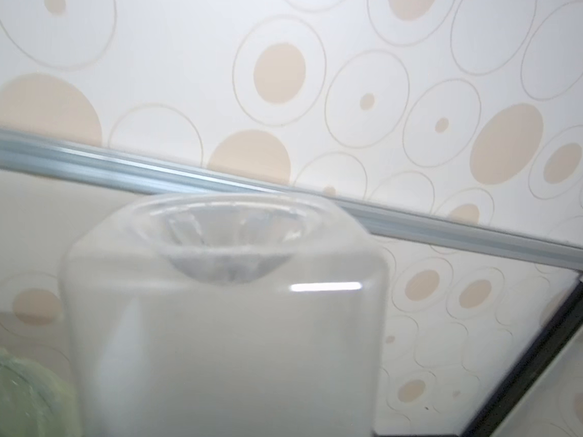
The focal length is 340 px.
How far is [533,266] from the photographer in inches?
26.06

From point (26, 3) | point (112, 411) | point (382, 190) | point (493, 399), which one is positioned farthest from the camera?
point (493, 399)

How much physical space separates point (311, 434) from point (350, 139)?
0.395 meters

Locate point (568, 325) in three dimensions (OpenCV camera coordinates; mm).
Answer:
(483, 178, 726)

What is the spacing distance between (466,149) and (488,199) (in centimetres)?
9.5

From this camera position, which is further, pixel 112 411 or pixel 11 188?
pixel 11 188

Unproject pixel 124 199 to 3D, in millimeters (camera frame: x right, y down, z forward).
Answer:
(-196, -20, 372)

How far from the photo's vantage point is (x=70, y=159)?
0.305 metres

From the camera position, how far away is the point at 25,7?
261 millimetres

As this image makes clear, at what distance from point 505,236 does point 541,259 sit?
0.306 ft

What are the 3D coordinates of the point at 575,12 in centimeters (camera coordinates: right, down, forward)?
(31.9, -22.3, 45.9)

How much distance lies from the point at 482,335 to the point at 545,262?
180mm

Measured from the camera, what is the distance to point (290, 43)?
358 millimetres

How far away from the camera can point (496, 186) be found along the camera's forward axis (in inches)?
21.49

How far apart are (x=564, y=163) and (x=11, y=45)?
70.4cm

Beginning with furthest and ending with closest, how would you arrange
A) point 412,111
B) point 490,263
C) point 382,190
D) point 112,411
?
1. point 490,263
2. point 382,190
3. point 412,111
4. point 112,411

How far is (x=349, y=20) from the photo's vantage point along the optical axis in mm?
369

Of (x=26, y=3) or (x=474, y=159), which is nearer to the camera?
(x=26, y=3)

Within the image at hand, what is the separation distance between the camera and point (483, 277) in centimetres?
63.8

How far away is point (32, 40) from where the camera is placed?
0.896 ft

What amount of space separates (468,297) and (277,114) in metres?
0.467

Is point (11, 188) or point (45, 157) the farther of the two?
point (11, 188)

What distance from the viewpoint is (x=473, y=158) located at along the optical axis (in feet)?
1.669
